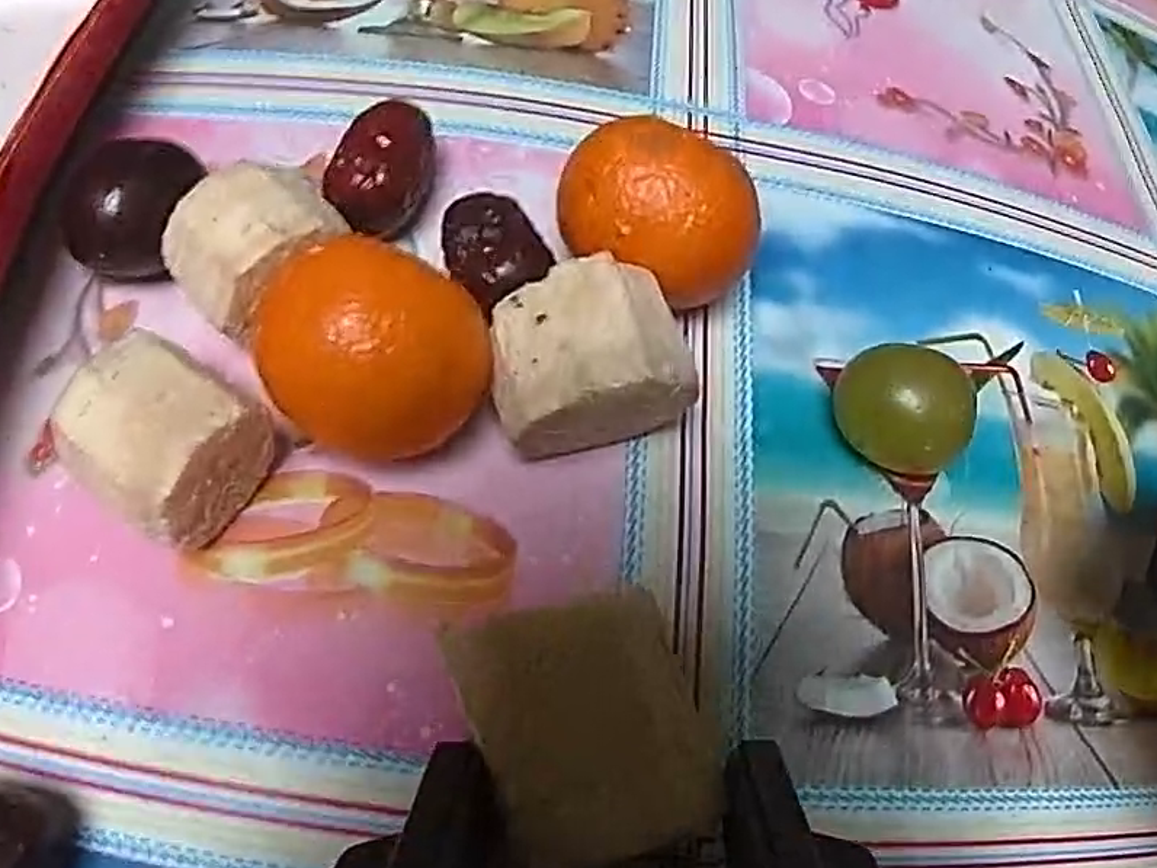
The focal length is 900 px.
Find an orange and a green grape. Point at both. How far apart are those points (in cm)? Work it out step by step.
Orange: at (660, 198), depth ≈ 14.1 cm
Green grape: at (903, 400), depth ≈ 14.8 cm
Offset in the image plane ≈ 5.3 cm
Depth offset = 14.8 - 14.1 = 0.7 cm
Straight-line distance = √(offset in the image plane² + depth offset²) = √(5.3² + 0.7²) = 5.3 cm
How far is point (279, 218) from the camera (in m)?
0.132
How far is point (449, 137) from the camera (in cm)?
17.7
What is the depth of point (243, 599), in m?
0.132
